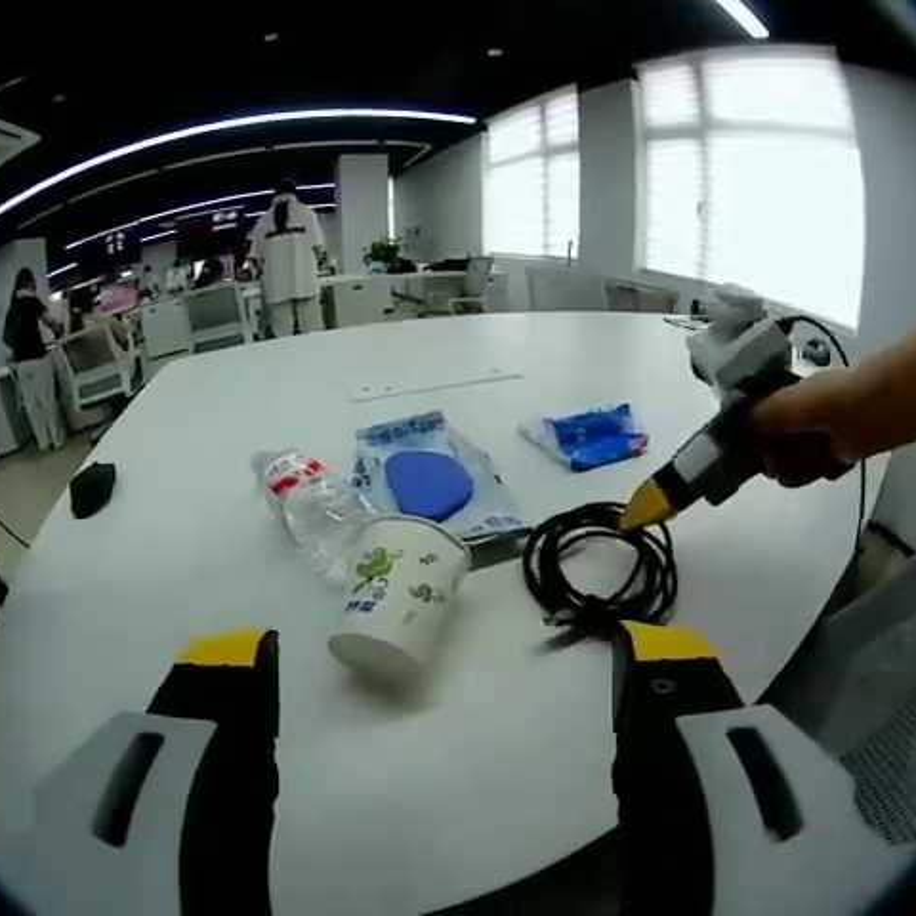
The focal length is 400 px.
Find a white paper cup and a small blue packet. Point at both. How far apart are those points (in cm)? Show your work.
White paper cup: at (409, 563), depth: about 21.0 cm
Small blue packet: at (600, 437), depth: about 44.5 cm
Difference across the image: about 21.4 cm
Depth difference = 44.5 - 21.0 = 23.5 cm
Straight-line distance = sqrt(difference across the image^2 + depth difference^2) = sqrt(21.4^2 + 23.5^2) = 31.8 cm
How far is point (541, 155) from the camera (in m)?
3.281
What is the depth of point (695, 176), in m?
1.855
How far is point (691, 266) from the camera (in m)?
2.185
